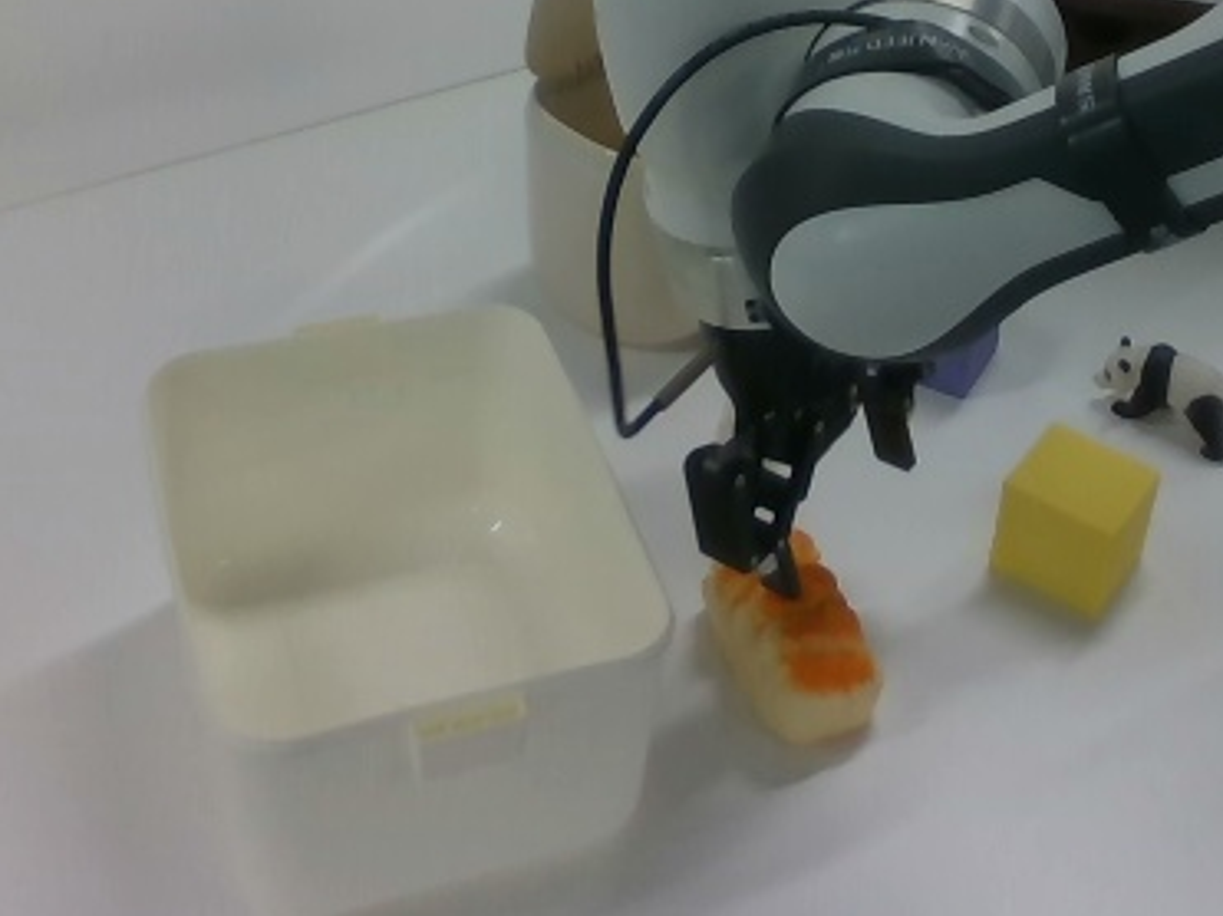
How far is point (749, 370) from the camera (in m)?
0.857
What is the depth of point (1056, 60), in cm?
75.7
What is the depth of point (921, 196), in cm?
65.8
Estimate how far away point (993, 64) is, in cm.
71.6
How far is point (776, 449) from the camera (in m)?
0.883
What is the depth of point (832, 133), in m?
0.677
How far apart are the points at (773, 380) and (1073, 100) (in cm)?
26.1
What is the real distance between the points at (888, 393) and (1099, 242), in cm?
29.6
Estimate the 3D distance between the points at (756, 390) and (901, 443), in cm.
13.5
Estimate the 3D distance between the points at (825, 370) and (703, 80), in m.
0.166
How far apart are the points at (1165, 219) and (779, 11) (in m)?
0.176
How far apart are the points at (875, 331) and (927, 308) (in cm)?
2.1
